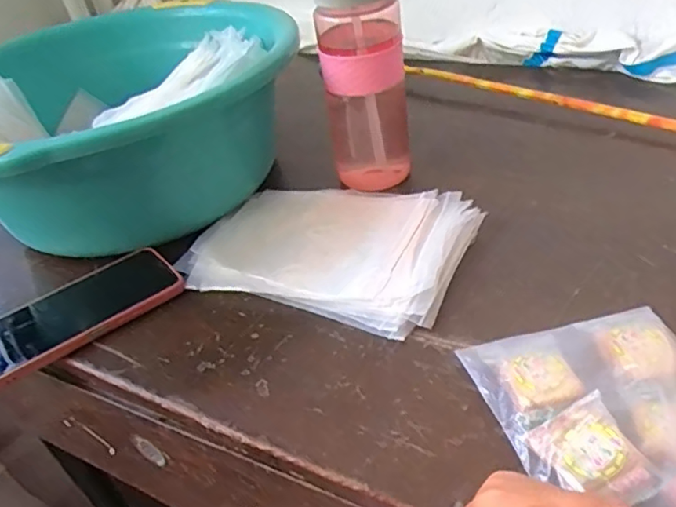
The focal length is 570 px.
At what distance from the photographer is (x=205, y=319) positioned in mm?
438

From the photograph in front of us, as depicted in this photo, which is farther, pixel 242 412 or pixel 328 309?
pixel 328 309

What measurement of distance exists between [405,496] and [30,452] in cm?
87.0

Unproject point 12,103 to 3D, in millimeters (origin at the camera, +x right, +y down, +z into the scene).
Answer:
(-316, -146, 548)

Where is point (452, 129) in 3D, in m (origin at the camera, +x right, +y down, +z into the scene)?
(0.135, -0.146, 0.664)

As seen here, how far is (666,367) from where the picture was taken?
32.7 cm

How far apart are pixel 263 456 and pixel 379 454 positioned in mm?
72

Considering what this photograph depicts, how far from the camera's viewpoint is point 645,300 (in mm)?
405

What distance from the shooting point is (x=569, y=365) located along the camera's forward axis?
341 millimetres

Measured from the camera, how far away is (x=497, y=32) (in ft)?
2.523

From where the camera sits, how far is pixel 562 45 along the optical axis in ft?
2.362

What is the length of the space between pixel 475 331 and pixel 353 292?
0.094 meters

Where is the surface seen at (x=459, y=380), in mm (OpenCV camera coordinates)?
(78, 82, 365)

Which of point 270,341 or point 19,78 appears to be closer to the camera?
point 270,341

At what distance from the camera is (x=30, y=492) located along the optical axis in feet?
3.293

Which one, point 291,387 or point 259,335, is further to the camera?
point 259,335

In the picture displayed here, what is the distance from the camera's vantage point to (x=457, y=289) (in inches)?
17.06

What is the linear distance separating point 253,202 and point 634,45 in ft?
1.612

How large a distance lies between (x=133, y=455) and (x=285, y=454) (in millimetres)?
181

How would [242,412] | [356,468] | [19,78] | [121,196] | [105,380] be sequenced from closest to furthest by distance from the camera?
[356,468]
[242,412]
[105,380]
[121,196]
[19,78]

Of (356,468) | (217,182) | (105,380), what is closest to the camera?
(356,468)

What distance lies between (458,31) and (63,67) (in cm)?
51.4

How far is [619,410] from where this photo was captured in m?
0.305
